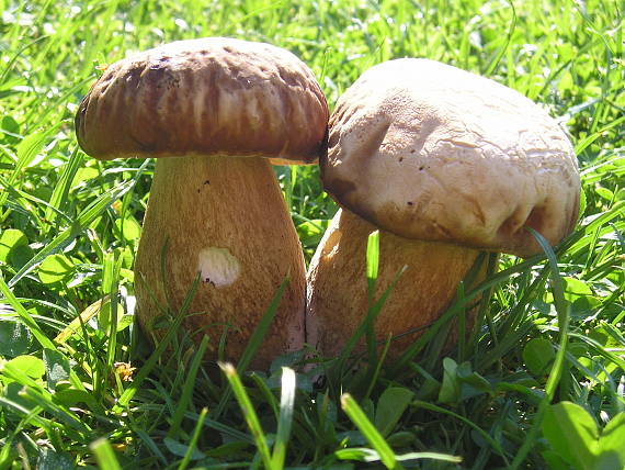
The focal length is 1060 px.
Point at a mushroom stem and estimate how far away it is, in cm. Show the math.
Location: (223, 253)
Endpoints: (183, 158), (266, 365)
Span in the image = √((266 - 183)² + (365 - 158)²) = 223 px
Actual span ≈ 9.4 cm
Depth = focal length · actual span / span in the image = 1060 · 9.4 / 223 = 44.7 cm
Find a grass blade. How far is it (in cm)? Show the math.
Location: (188, 389)
Endpoints: (171, 437), (205, 336)
Span in the image = √((205 - 171)² + (437 - 336)²) = 107 px
Actual span ≈ 3.8 cm
Depth = focal length · actual span / span in the image = 1060 · 3.8 / 107 = 37.6 cm
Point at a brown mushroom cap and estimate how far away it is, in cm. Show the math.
Location: (451, 159)
Endpoints: (330, 120), (578, 201)
Span in the image = √((578 - 330)² + (201 - 120)²) = 261 px
Actual span ≈ 9.9 cm
Depth = focal length · actual span / span in the image = 1060 · 9.9 / 261 = 40.2 cm
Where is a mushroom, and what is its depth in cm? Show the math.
Location: (214, 179)
Endpoints: (188, 41), (253, 364)
Span in the image = √((253 - 188)² + (364 - 41)²) = 329 px
Actual span ≈ 13.2 cm
Depth = focal length · actual span / span in the image = 1060 · 13.2 / 329 = 42.5 cm
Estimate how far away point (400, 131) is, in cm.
40.5
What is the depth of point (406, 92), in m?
0.416
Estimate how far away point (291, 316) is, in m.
0.465
